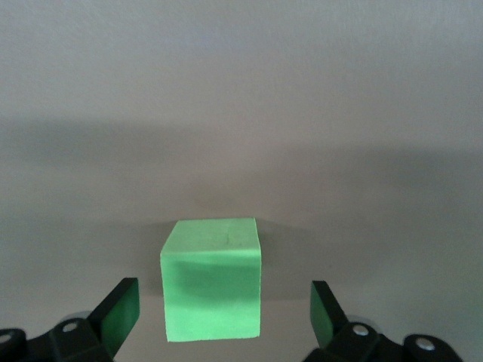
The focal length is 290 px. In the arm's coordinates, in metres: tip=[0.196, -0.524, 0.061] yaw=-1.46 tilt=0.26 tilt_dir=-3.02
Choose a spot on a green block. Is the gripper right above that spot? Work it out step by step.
Green block: pixel (212, 290)
Going straight down, the gripper lands at: (225, 290)
Gap right in the image ≈ -0.008 m
Gap up in the image ≈ 0.000 m
Image right, in the arm's axes = (cos(yaw), sin(yaw)) = (cos(-1.46), sin(-1.46)) = (0.111, -0.994)
Image up, in the arm's axes = (-sin(yaw), cos(yaw)) = (0.994, 0.111)
Move = gap right × image right + gap up × image up = -0.008 × (0.111, -0.994) + 0.000 × (0.994, 0.111) = (-0.001, 0.008) m
Target = tip + move = (0.196, -0.524) + (-0.001, 0.008) = (0.195, -0.516) m
Length of the move = √((-0.001)² + 0.008²) = 0.008 m
Lined up (within 0.02 m)? 0.008 < 0.02, so yes
